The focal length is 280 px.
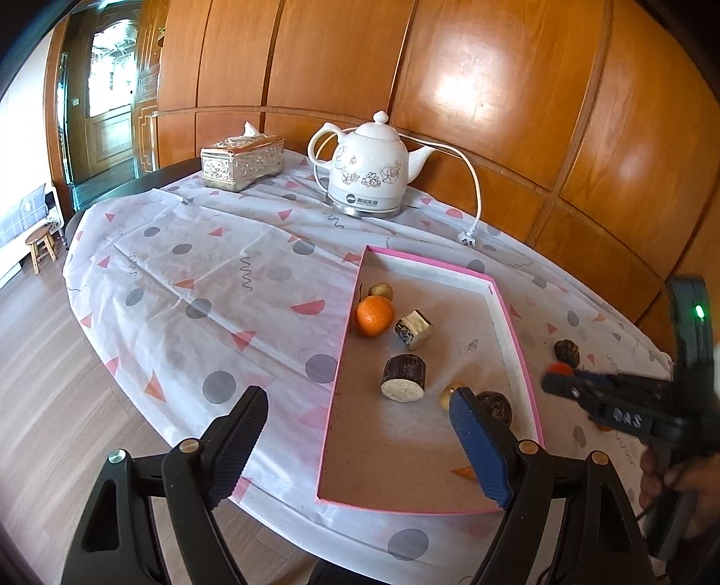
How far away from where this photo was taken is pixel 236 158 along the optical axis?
44.7cm

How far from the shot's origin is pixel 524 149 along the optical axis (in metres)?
0.398

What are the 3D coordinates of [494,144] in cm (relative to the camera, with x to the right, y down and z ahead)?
(27.1, -33.6, 42.5)

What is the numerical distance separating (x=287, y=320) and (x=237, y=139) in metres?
0.462

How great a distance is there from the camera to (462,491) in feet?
0.578

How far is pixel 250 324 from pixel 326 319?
0.078 m

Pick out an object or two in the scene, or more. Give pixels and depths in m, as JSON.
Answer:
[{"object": "silver tissue box", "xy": [242, 165], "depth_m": 0.471}, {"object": "pink-rimmed tray", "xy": [509, 334], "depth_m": 0.287}, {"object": "dark round fruit", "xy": [496, 407], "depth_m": 0.212}, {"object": "white kettle", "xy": [366, 173], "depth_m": 0.425}]

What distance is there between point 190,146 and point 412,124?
874 mm

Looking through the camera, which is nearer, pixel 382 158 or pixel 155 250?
pixel 155 250

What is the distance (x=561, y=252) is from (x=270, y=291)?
579 mm

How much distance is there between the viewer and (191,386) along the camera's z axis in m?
0.205

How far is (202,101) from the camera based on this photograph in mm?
642

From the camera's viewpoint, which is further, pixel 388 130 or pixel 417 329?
pixel 388 130

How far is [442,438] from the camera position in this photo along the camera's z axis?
210 mm

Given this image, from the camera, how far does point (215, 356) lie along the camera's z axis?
228 mm

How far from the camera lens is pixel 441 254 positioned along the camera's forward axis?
40.1cm

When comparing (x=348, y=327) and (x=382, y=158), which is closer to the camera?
(x=348, y=327)

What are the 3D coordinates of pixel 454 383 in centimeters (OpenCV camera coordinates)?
(9.4, 6.8, 25.4)
